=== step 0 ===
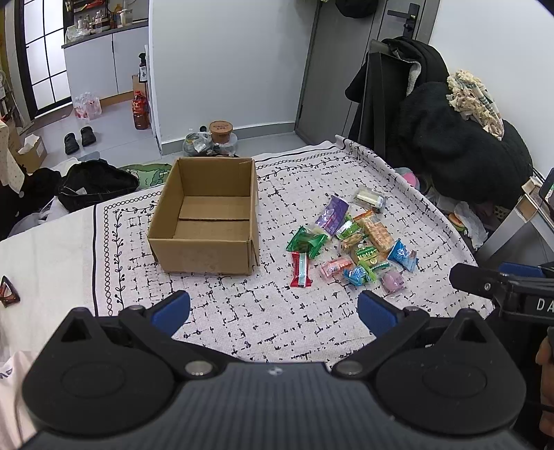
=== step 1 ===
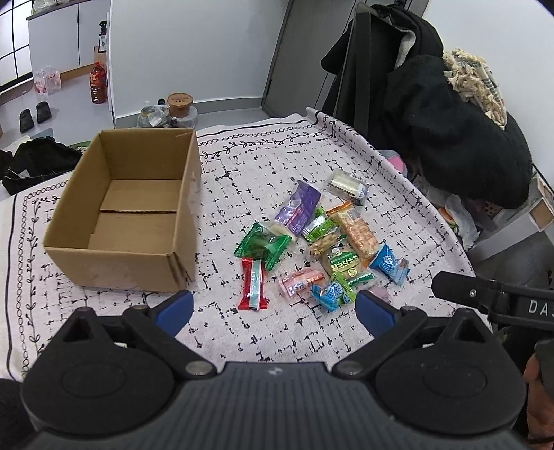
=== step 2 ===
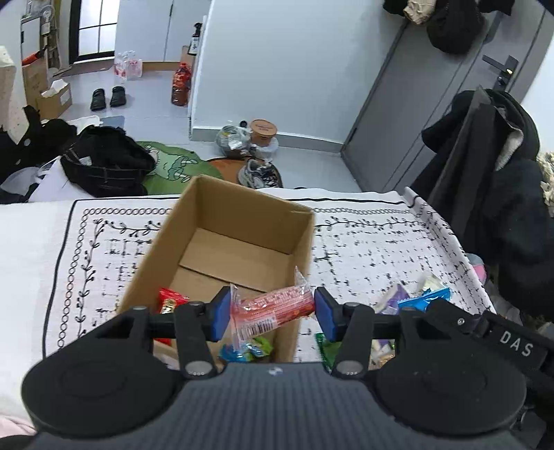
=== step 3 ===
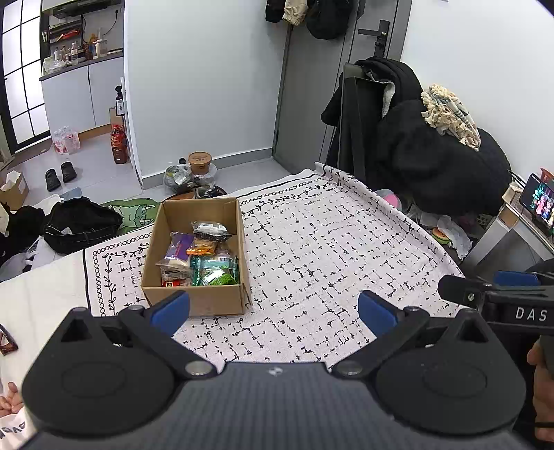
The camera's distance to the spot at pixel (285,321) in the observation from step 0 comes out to 37 cm.
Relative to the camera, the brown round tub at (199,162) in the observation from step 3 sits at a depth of 137 cm.
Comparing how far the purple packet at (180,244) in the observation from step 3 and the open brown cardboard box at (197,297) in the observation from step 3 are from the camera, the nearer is the open brown cardboard box.
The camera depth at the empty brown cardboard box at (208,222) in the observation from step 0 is 49 cm.
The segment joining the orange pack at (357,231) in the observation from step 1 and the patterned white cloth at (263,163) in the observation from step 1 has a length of 20 cm.
